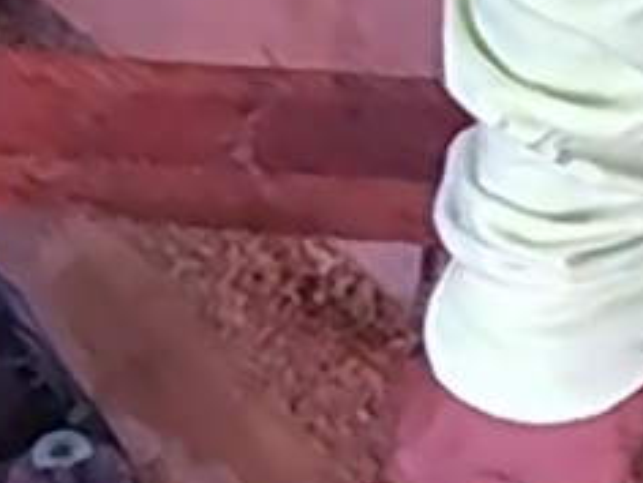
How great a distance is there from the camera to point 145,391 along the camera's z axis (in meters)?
0.58

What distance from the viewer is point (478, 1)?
18.03 inches

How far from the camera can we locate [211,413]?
576 mm

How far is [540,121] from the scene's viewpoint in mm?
448

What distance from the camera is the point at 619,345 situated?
503 millimetres

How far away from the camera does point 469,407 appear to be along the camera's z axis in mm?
516

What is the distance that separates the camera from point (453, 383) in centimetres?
51.4

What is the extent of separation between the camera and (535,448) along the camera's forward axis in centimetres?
51.6

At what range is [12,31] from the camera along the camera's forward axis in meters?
1.46

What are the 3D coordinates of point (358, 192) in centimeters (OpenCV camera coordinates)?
(1.3, -1.8, 64.2)
